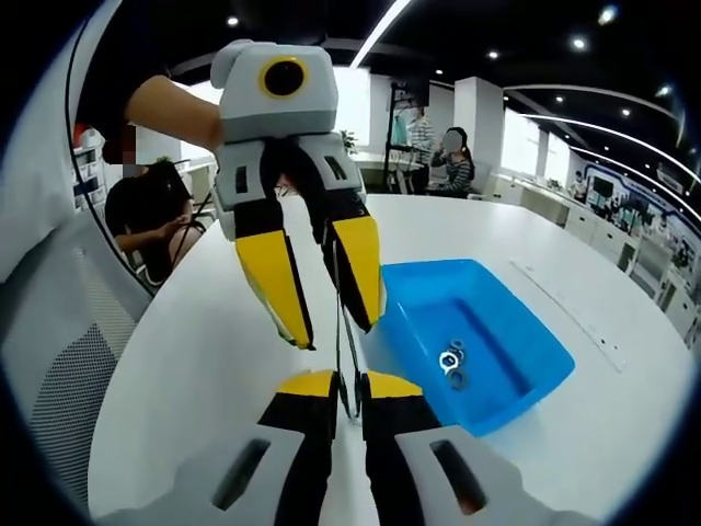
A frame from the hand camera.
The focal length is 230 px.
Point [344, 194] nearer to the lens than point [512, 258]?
Yes

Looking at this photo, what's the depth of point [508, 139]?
344.0 cm

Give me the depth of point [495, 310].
19.8 cm

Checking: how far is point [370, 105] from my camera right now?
353.3 cm

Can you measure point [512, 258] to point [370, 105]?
435.7 cm

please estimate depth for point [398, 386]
8.7 cm

